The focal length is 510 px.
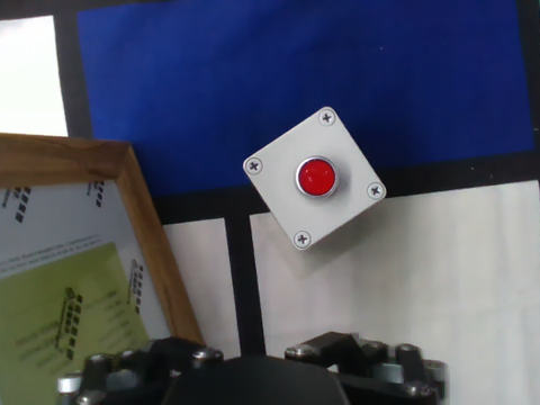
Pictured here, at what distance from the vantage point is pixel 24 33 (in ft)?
1.373

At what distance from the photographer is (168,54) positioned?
42.4cm

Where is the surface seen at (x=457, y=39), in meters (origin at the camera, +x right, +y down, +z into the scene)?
(0.158, -0.138, 0.433)

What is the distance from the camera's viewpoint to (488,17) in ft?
1.422

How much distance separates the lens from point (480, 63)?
43.3 centimetres

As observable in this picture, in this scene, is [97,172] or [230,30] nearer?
[97,172]

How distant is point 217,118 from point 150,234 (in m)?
0.111

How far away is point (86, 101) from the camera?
42.2 cm

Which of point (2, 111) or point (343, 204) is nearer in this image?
point (343, 204)

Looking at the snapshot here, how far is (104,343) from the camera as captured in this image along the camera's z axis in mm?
313

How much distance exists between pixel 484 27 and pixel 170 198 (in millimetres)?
302

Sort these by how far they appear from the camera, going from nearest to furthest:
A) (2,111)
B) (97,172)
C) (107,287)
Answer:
(107,287) < (97,172) < (2,111)

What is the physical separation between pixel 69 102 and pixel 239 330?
23.7 cm

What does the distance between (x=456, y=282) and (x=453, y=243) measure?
33 millimetres

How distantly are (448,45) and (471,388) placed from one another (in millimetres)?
290

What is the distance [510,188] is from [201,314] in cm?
28.1

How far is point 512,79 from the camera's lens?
434mm

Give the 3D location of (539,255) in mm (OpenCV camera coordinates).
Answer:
(228, 45, 436)

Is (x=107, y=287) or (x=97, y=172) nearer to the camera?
(x=107, y=287)

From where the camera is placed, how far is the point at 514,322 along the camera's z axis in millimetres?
435

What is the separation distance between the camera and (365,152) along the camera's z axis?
0.431 metres

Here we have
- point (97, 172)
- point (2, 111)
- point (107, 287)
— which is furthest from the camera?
point (2, 111)

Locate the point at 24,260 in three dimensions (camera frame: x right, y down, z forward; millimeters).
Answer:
(-131, 31, 271)
